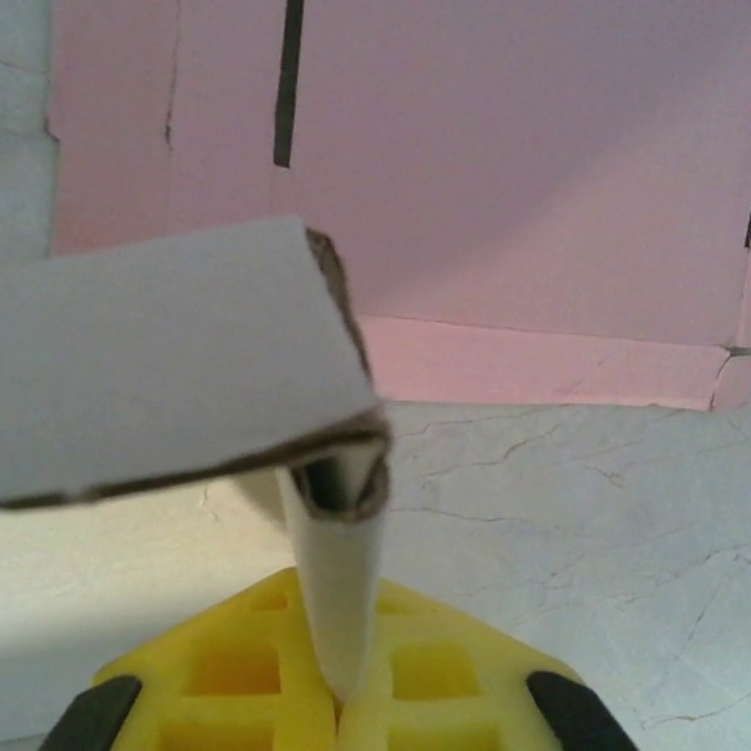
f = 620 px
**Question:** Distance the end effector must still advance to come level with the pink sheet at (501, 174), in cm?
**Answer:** ~16.5cm

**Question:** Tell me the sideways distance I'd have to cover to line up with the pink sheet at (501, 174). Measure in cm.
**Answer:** right by 6.3cm

